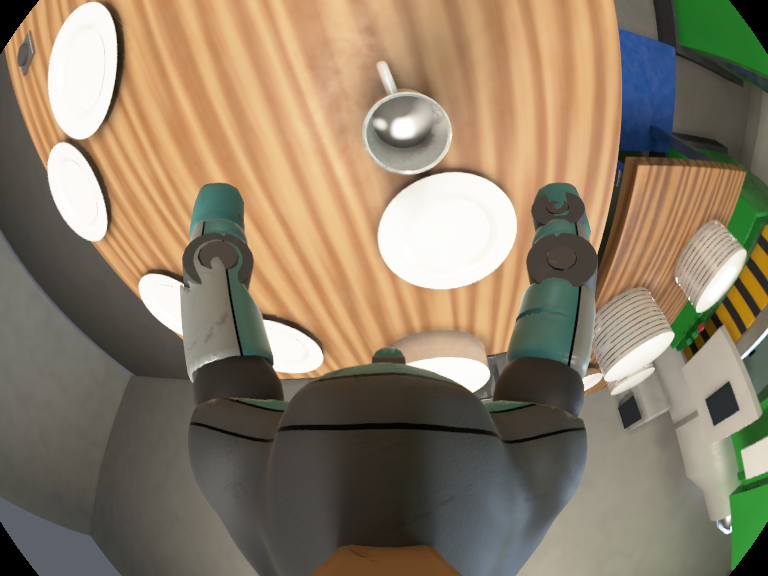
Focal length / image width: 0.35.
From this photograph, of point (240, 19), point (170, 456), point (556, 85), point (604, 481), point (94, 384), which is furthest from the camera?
point (94, 384)

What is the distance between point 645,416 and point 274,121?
2665mm

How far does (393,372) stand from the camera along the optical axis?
34 mm

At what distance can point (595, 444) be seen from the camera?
1.502m

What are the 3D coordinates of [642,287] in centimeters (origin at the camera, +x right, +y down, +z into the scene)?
(89.3, -0.2, 63.3)

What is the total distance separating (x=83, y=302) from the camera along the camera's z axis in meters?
2.039

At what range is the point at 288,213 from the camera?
0.386 m

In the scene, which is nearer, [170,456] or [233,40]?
[233,40]

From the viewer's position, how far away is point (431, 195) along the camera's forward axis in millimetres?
351

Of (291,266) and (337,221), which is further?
(291,266)

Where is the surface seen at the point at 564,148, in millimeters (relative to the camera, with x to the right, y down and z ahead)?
(258, -199, 291)

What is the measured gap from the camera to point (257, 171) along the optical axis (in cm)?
33.3

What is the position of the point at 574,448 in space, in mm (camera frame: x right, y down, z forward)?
(39, 33, 39)

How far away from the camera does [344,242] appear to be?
1.400 feet

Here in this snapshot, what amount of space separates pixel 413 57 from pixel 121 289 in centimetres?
314.3

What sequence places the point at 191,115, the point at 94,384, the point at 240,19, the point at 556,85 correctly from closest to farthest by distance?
the point at 240,19
the point at 556,85
the point at 191,115
the point at 94,384

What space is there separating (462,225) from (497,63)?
0.242m

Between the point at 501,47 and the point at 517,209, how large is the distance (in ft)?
0.789

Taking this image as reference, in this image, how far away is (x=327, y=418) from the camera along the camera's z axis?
2.9cm

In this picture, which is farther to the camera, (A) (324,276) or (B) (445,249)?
(A) (324,276)

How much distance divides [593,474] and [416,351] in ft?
7.393

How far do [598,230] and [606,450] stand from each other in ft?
7.578

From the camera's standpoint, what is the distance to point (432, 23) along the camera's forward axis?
19.6 centimetres
